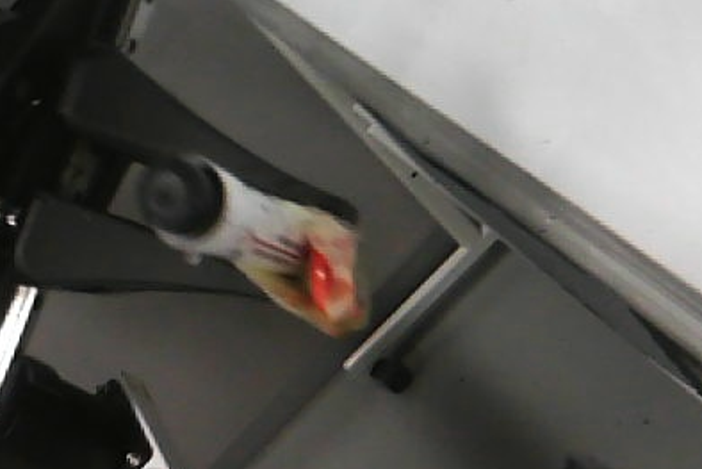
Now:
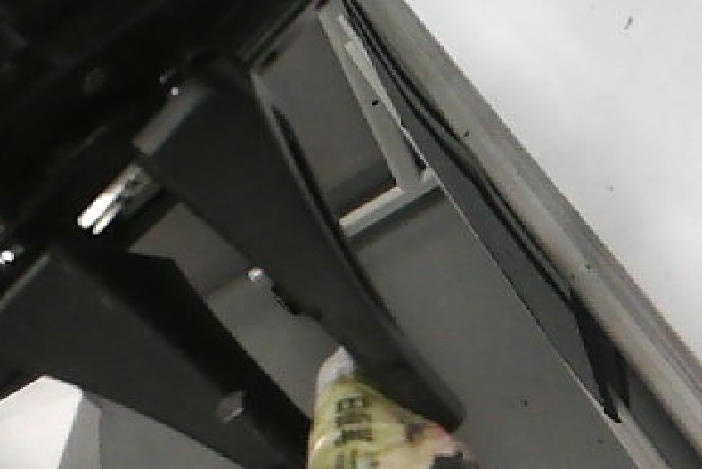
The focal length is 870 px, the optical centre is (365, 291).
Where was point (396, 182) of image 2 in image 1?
[459, 244]
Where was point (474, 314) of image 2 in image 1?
[571, 347]
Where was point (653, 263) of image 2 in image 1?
[602, 188]
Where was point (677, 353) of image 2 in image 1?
[646, 262]
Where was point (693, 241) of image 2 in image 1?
[626, 155]
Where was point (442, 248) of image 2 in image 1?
[523, 292]
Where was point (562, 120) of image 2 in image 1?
[498, 93]
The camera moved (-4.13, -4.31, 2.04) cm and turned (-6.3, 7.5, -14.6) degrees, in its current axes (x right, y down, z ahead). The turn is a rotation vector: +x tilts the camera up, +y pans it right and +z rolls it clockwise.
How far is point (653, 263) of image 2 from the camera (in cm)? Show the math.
Same point in image 1: (602, 188)
Lens distortion: small
With the camera's turn undone = (602, 188) rotated by (6.3, -7.5, 14.6) degrees = (517, 143)
Disparity in x = 517 - 653 = -136 px
Pixels from centre = 517 - 365 = 152 px
Depth = (focal length × move right - pixels from centre × move ahead) / disparity = (870 × (-4.13) - 152 × 2.04) / (-136) = (-3593.1 - 310.08) / (-136) = -3903.18 / (-136) = 28.7 cm
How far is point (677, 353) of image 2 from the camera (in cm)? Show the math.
Same point in image 1: (646, 262)
Lens distortion: small
With the camera's turn undone = (646, 262) rotated by (6.3, -7.5, 14.6) degrees = (537, 225)
Disparity in x = 537 - 677 = -140 px
Pixels from centre = 537 - 365 = 172 px
Depth = (focal length × move right - pixels from centre × move ahead) / disparity = (870 × (-4.13) - 172 × 2.04) / (-140) = (-3593.1 - 350.88) / (-140) = -3943.98 / (-140) = 28.2 cm
